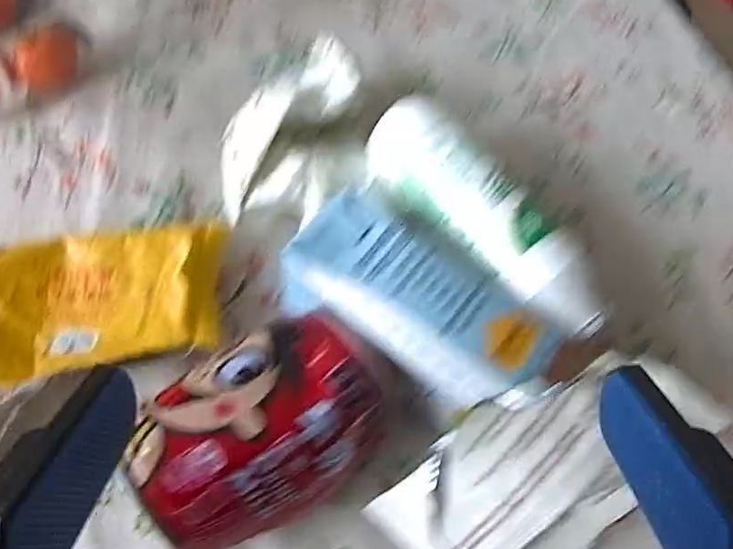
### An arrow drawn on the photo from the white bottle located at x=476, y=199 to the yellow packet located at x=87, y=298 points which way horizontally, right or left?
Left.

### If the image were displayed upside down on a monitor, which of the white bottle located at x=476, y=199 or the white wrapper would a viewer see further up the screen?
The white wrapper.

### After releasing the white bottle located at x=476, y=199, which way in the camera image should the wrist move to get to the yellow packet located at x=87, y=298, right or left?
Left.

### If pixels are streamed from the bottom row upward, does the yellow packet located at x=87, y=298 arrive before the white wrapper?
No.

### Where would you grab the white wrapper, its left or right side, to pull it in toward the middle of the image?
Left.

